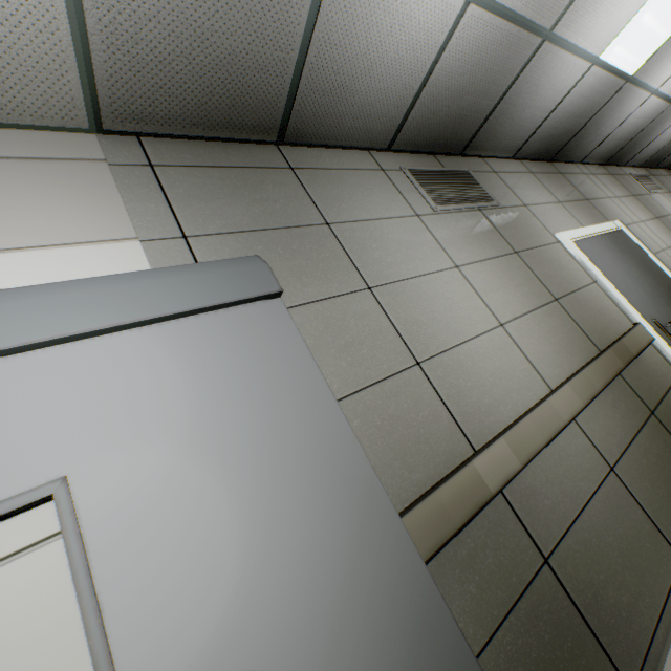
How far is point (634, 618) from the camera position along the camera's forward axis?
56.6 inches

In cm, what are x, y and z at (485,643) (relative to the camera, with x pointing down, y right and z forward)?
(106, 52, 116)

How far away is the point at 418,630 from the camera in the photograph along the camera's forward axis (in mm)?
1024

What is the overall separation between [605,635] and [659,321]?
2958 mm

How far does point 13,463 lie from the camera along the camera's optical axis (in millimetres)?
863

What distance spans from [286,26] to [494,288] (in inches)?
75.8

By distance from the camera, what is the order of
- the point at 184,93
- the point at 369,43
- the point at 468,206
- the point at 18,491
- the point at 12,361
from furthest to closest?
the point at 468,206 > the point at 369,43 > the point at 184,93 > the point at 12,361 > the point at 18,491

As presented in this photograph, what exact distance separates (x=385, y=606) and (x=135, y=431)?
3.03ft

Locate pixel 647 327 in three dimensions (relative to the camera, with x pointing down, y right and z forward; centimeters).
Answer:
(-7, 272, 293)

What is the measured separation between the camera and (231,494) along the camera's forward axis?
3.34ft

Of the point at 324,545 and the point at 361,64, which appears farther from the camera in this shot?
the point at 361,64

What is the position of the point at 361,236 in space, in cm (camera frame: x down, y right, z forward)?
(-61, 16, 206)

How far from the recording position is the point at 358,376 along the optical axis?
59.8 inches

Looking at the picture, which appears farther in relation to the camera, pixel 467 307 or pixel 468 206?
pixel 468 206

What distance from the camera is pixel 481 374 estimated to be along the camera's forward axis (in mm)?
1843

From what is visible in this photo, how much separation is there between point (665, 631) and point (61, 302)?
8.94ft

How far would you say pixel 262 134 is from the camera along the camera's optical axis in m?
2.07

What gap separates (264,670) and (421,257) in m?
2.05

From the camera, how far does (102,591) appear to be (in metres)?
0.81

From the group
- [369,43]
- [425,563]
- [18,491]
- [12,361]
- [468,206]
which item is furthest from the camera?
[468,206]

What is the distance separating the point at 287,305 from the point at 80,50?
1330 millimetres

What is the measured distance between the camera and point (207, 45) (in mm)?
1557
